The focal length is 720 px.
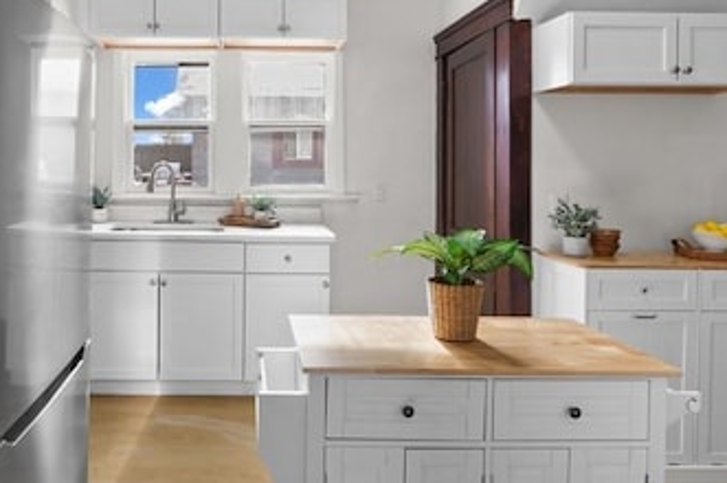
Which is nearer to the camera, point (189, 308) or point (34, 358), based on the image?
point (34, 358)

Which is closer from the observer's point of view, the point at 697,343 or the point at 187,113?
the point at 697,343

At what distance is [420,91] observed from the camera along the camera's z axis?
455 centimetres

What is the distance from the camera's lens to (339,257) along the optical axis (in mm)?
4563

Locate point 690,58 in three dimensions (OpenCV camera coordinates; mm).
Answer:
(1373, -796, 3233)

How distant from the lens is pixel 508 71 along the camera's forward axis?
3.44 meters

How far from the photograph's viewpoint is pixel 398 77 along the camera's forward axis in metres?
4.52

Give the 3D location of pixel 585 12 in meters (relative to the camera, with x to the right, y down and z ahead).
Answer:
(0.97, -1.03, 3.29)

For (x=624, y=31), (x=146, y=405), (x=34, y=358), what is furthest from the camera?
(x=146, y=405)

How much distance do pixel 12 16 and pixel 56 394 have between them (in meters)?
1.03

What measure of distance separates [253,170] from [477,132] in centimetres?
144

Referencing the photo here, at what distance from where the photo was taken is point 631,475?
78.6 inches

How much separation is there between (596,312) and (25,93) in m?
2.47

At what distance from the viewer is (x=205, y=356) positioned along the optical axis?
3.90 metres

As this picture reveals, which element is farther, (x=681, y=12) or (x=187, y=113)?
(x=187, y=113)

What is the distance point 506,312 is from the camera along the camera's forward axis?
3.66m

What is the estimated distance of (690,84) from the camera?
10.9 ft

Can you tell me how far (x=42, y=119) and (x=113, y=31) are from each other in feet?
7.91

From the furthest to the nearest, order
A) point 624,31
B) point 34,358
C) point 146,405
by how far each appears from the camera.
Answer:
point 146,405
point 624,31
point 34,358

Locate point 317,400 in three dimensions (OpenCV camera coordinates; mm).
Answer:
(-125, 393, 1861)

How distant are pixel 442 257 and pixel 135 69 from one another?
2967 millimetres

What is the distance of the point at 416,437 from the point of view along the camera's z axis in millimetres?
1905

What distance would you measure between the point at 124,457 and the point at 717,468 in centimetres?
247
